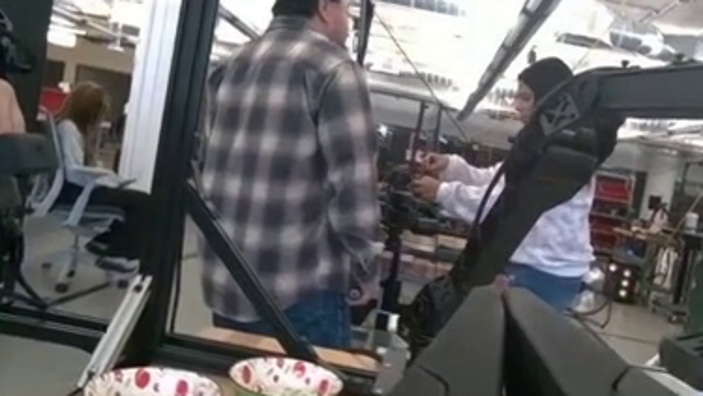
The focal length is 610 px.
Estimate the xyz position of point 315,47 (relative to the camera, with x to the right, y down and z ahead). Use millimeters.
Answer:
(-58, -265, 1103)

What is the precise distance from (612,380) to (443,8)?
4721 millimetres

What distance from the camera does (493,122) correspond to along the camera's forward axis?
447.1 cm

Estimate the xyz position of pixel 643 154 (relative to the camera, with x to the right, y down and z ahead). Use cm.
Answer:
(207.1, -30.9, 407.3)

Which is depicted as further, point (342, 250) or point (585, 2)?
point (585, 2)

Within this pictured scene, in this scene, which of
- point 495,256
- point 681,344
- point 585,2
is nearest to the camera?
point 681,344

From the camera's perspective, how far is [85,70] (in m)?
4.323

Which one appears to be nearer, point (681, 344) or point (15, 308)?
point (681, 344)

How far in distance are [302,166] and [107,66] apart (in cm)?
367.6

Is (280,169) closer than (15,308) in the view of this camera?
No

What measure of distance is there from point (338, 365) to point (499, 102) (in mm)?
3986

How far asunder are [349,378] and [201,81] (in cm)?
37.5

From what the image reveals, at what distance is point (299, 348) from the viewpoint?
73.2 cm

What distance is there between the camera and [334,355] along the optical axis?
2.576 ft

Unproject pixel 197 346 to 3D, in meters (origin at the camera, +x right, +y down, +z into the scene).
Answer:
(-0.177, 0.175, 0.743)

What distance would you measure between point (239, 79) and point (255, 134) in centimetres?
11.6

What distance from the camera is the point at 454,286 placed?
27.68 inches

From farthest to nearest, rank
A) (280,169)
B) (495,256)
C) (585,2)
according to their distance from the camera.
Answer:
(585,2) → (280,169) → (495,256)

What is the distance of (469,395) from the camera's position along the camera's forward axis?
0.207 ft

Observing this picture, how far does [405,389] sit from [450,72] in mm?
4712

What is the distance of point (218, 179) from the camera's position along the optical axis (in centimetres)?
111.3

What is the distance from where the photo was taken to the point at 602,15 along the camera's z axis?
4.389 metres

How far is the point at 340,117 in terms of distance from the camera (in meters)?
1.068
